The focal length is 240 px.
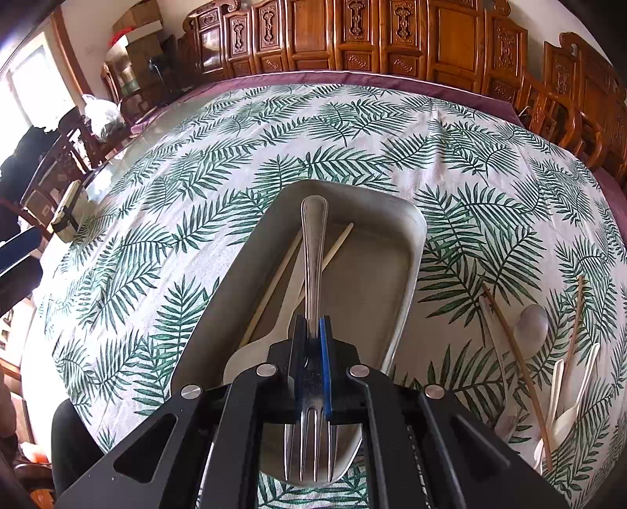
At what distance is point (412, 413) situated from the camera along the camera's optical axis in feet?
0.21

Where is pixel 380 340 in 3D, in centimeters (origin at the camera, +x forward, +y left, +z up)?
(17.7, -5.4, -5.9)

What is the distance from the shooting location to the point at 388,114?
0.36 metres

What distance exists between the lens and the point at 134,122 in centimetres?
106.0

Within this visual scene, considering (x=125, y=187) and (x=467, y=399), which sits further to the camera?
(x=125, y=187)

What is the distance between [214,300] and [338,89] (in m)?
0.54

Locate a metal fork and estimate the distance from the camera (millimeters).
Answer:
[314, 274], 138 millimeters

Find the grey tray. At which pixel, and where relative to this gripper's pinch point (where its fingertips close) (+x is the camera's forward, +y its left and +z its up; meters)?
(408, 251), offset (0.075, -0.085, 0.048)

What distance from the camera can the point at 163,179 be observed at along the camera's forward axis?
0.35m

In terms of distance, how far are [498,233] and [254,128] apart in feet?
1.38

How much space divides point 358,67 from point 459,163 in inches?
39.50

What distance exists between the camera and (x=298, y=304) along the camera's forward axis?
0.616 ft

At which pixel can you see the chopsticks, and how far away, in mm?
[274, 282], 213 mm

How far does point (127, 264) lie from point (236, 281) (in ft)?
0.71

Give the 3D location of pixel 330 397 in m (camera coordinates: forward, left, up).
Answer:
(0.071, -0.006, -0.044)

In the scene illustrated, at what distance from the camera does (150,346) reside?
198 mm

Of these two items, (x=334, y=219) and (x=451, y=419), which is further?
(x=334, y=219)

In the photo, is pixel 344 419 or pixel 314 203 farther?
pixel 314 203

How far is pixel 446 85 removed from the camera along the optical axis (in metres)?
0.72

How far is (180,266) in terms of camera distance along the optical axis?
0.798ft
